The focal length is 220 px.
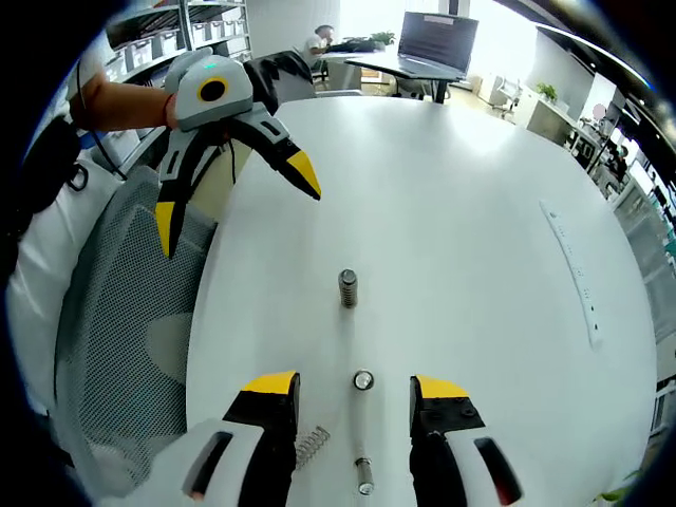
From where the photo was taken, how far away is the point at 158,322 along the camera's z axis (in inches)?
7.95

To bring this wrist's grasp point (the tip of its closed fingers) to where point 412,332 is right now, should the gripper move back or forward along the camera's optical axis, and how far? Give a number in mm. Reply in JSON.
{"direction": "forward", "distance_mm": 86}

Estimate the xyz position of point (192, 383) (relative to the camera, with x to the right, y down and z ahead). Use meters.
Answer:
(-0.171, 0.125, 0.181)

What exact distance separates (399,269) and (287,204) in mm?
175

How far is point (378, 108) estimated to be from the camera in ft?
1.517

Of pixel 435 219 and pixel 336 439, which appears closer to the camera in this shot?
pixel 336 439

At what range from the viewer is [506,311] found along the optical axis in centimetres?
21.6

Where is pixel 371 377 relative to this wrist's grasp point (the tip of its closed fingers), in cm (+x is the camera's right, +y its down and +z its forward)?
(1.2, 1.1, 1.5)

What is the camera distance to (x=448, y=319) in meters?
0.216

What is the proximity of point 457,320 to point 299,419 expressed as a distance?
18.8 centimetres

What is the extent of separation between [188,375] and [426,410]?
246mm

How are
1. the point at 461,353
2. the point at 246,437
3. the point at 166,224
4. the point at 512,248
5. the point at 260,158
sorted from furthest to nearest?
the point at 260,158, the point at 512,248, the point at 461,353, the point at 166,224, the point at 246,437

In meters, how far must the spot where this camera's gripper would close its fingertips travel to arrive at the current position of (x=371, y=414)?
0.087

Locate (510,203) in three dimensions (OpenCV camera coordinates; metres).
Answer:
(0.283, -0.117, 0.302)

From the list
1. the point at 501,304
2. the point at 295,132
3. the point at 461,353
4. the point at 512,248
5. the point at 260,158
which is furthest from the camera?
the point at 295,132

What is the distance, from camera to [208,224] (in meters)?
0.282

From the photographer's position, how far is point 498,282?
0.234 metres

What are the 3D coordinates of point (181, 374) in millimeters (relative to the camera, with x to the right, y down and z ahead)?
(-213, 132, 205)

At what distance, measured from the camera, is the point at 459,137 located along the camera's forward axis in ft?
1.310

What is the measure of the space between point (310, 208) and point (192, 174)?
0.160 m

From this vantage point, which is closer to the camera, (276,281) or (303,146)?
(276,281)

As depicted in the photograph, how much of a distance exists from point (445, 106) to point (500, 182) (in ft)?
1.266

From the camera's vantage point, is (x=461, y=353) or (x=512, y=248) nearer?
(x=461, y=353)

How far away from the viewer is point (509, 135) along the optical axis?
0.449 metres

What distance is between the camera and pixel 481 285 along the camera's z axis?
0.764 ft

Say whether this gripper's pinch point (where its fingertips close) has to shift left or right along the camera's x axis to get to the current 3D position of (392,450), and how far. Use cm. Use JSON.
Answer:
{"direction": "right", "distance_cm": 3.7}

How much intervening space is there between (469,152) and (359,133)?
23.2 cm
